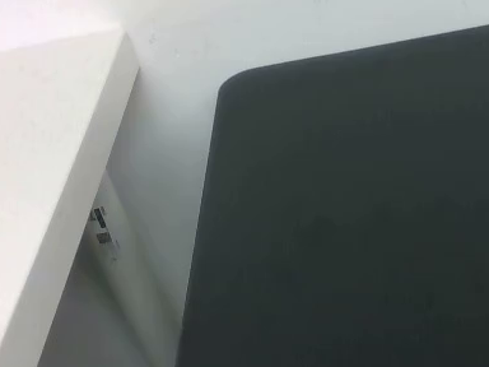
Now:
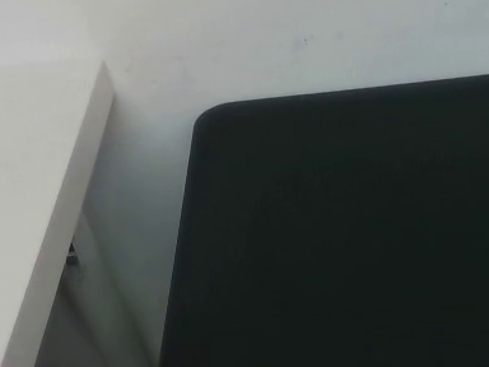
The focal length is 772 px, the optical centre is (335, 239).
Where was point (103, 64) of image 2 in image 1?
[126, 35]
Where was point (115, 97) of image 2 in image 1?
[139, 68]
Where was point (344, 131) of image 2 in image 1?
[369, 81]
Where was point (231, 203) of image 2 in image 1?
[256, 152]
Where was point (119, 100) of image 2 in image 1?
[143, 70]
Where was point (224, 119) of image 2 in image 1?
[247, 86]
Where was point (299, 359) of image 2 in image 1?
[331, 284]
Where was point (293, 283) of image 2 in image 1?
[322, 217]
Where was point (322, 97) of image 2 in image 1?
[346, 54]
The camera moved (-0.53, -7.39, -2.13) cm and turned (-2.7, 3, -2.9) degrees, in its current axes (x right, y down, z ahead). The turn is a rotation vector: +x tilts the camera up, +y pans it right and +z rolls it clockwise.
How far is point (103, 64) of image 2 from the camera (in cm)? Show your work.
Match in image 1: (126, 35)
Lens distortion: small
Corrected for the turn = (126, 35) rotated by (2.7, -3, 2.9) degrees = (91, -20)
Shift in y = -20 − 64 = -84 px
Pixels from centre = -20 − 239 = -259 px
Depth = (focal length × move down − pixels from centre × move ahead) / shift = (772 × (-7.39) − (-259) × (-2.13)) / (-84) = (-5705.08 − 551.67) / (-84) = -6256.75 / (-84) = 74.5 cm
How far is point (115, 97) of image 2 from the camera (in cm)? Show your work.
Match in image 1: (139, 68)
Lens distortion: small
Corrected for the turn = (139, 68) rotated by (2.7, -3, 2.9) degrees = (103, 16)
Shift in y = 16 − 97 = -81 px
Pixels from centre = 16 − 239 = -223 px
Depth = (focal length × move down − pixels from centre × move ahead) / shift = (772 × (-7.39) − (-223) × (-2.13)) / (-81) = (-5705.08 − 474.99) / (-81) = -6180.07 / (-81) = 76.3 cm
